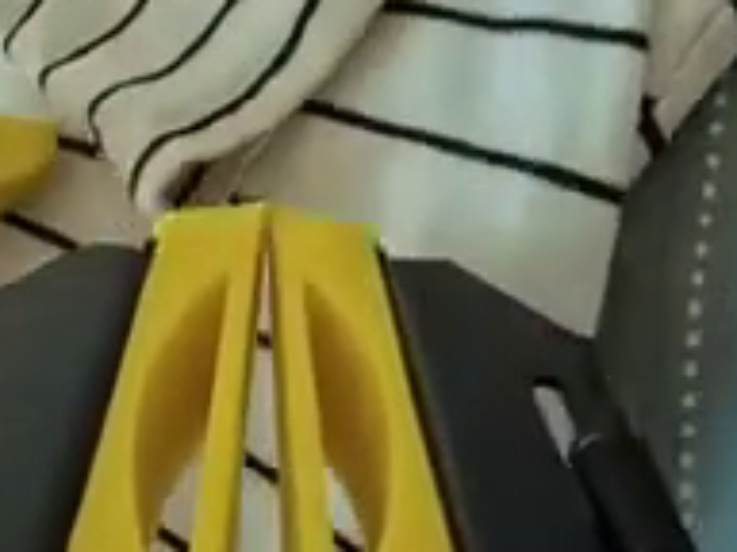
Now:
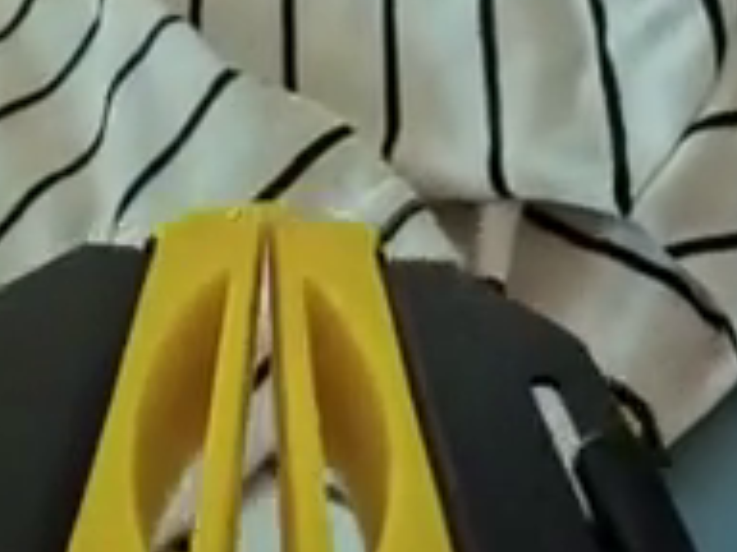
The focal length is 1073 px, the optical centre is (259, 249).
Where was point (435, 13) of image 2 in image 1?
out of view
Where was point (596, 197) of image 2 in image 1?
out of view
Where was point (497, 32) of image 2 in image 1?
out of view
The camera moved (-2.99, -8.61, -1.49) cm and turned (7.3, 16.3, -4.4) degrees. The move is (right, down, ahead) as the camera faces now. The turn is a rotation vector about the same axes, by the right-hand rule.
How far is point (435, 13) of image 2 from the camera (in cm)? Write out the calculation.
In image 1: out of view, so can't triangulate
Depth by eye: about 31.4 cm
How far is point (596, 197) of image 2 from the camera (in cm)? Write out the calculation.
In image 1: out of view, so can't triangulate
Depth by eye: about 26.9 cm
